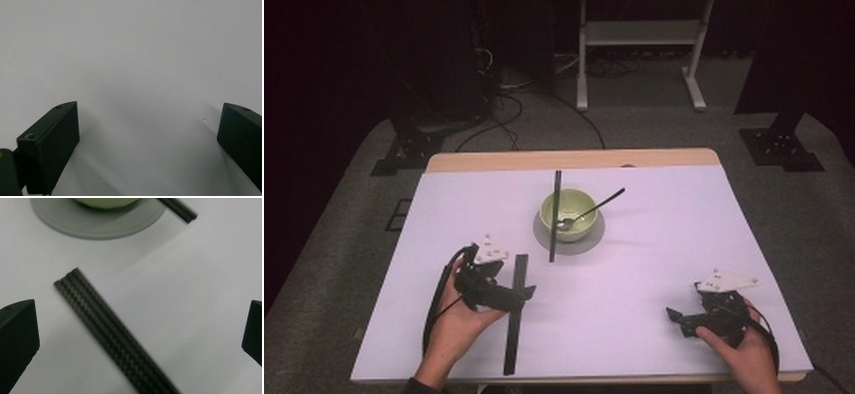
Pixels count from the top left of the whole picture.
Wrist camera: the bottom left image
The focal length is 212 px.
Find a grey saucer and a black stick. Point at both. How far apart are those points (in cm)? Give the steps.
Grey saucer: pixel (61, 213), depth ≈ 22.0 cm
Black stick: pixel (120, 344), depth ≈ 15.7 cm
Offset in the image plane ≈ 13.6 cm
Depth offset = 22.0 - 15.7 = 6.3 cm
Total distance = sqrt(offset in the image plane^2 + depth offset^2) = sqrt(13.6^2 + 6.3^2) = 15.0 cm
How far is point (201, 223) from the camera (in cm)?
22.6
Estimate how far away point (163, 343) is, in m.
0.163
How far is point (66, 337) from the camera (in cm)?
16.2
